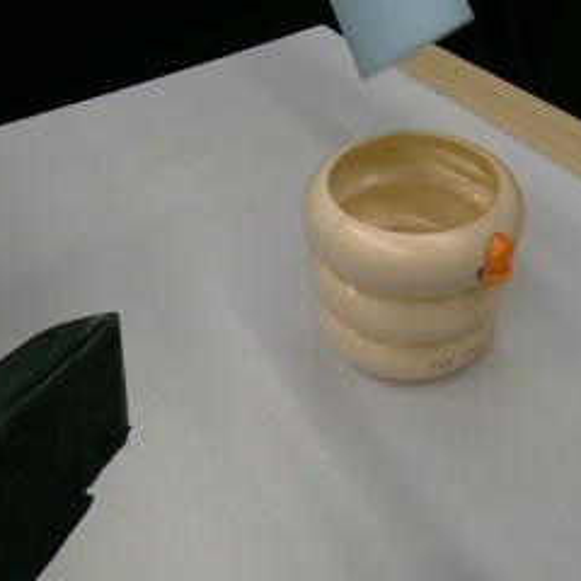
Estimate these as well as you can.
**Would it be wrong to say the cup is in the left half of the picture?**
yes

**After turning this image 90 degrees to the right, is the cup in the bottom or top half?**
bottom

